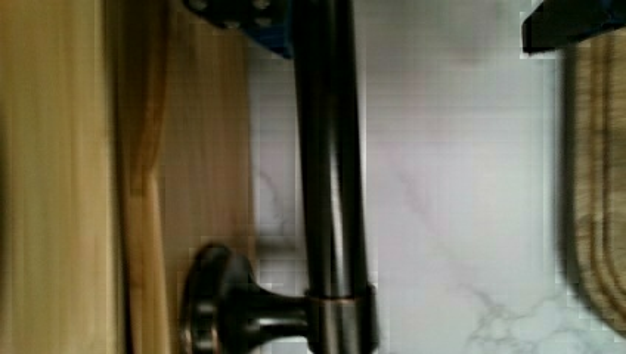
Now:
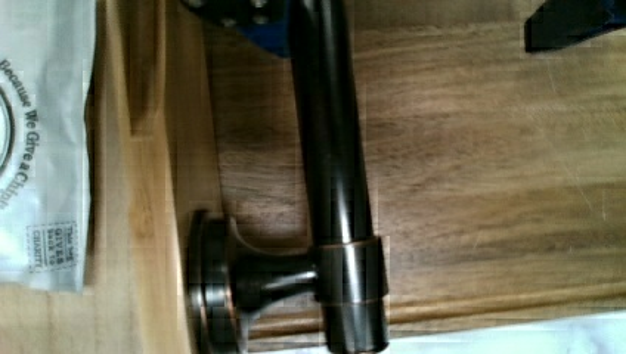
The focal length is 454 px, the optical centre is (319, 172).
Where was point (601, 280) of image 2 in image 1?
out of view
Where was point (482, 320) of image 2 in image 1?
out of view
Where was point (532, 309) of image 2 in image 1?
out of view
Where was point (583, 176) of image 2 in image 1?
out of view
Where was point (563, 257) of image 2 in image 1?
out of view
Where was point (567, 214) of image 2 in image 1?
out of view
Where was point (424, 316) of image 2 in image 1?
out of view
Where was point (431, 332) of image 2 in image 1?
out of view
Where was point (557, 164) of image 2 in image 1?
out of view
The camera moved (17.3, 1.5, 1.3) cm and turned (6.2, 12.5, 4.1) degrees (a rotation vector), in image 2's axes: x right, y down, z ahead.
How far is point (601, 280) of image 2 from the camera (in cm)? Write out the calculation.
In image 1: out of view, so can't triangulate
Depth ≈ 23.2 cm
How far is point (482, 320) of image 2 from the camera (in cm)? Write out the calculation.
In image 1: out of view, so can't triangulate
Depth ≈ 22.5 cm
